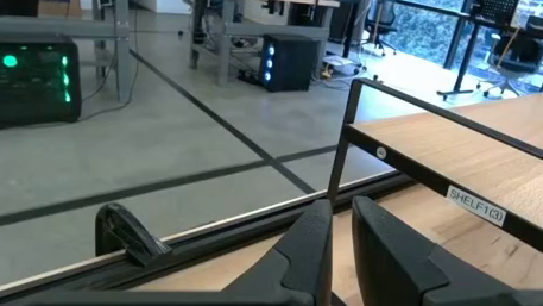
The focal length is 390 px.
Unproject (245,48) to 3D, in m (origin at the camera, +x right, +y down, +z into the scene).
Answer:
(-0.228, -0.944, 3.498)

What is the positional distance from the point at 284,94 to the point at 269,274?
3.256 meters

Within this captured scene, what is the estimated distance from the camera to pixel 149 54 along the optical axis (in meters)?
3.684

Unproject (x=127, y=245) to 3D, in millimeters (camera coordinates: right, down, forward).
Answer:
(-112, 73, 312)

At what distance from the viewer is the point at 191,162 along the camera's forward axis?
81.02 inches

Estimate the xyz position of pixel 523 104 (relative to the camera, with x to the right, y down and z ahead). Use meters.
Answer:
(0.277, -0.054, 0.398)

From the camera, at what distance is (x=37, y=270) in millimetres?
1309

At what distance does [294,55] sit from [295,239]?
3179 millimetres

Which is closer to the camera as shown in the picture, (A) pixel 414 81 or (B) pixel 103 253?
(B) pixel 103 253

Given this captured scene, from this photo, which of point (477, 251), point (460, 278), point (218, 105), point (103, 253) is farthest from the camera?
point (218, 105)

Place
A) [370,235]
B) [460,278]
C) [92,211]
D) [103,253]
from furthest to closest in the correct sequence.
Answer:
[92,211]
[103,253]
[370,235]
[460,278]

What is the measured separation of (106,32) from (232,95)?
100.7cm

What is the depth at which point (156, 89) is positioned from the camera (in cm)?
294.8

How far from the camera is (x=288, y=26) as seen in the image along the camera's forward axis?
3178mm

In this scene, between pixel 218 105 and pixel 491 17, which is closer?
pixel 218 105

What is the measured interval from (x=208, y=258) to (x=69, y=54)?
2.253 metres

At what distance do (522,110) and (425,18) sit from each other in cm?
434.4

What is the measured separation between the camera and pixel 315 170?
2155 mm

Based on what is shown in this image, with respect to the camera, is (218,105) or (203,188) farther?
(218,105)

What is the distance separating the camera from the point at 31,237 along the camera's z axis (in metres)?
1.444

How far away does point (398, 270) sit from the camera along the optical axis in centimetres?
6.6

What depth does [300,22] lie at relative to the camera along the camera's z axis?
134.92 inches

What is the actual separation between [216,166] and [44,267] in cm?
92.0
